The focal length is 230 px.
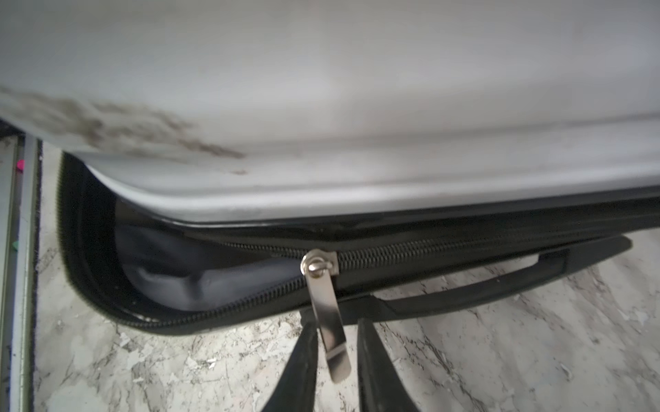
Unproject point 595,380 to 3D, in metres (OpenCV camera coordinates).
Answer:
(0.218, 0.136, 0.189)

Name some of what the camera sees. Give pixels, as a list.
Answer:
- zipper (394, 253)

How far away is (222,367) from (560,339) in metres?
0.29

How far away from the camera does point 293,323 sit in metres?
0.20

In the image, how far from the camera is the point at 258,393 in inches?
7.10

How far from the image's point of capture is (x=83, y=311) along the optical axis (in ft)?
0.65

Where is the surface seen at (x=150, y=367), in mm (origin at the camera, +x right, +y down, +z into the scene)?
(-145, 122, 185)

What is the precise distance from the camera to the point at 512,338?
199mm

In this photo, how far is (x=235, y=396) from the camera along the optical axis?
0.18m

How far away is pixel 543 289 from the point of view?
214mm

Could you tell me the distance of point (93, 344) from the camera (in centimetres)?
19.0

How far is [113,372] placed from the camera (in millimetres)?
184

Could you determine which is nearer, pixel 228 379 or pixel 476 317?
pixel 228 379

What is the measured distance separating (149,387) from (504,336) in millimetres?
294

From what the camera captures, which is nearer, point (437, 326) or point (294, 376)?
point (294, 376)

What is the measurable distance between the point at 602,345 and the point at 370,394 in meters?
0.27

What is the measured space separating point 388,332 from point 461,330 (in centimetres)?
6.3

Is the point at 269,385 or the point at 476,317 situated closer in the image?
the point at 269,385
